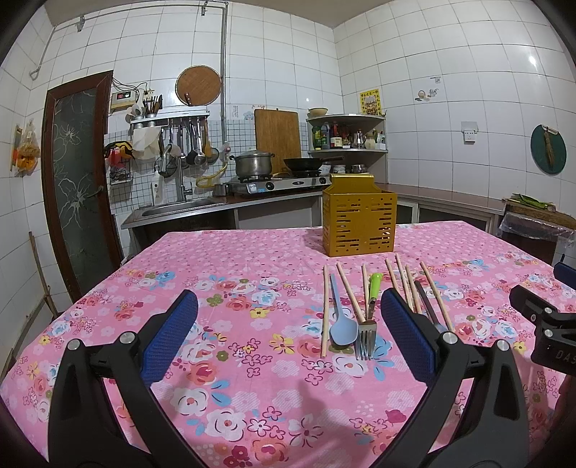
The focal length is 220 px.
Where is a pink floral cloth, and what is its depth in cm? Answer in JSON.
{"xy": [248, 390], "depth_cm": 16.3}
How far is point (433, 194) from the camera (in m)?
1.199
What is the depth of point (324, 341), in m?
0.223
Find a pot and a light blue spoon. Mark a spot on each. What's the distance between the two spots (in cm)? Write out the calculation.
Pot: at (252, 163), depth: about 136.4 cm
Light blue spoon: at (345, 329), depth: about 23.5 cm
Offset across the image: about 61.0 cm
Depth offset = 136.4 - 23.5 = 112.9 cm
Total distance = sqrt(offset across the image^2 + depth offset^2) = sqrt(61.0^2 + 112.9^2) = 128.3 cm
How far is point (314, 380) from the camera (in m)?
0.173
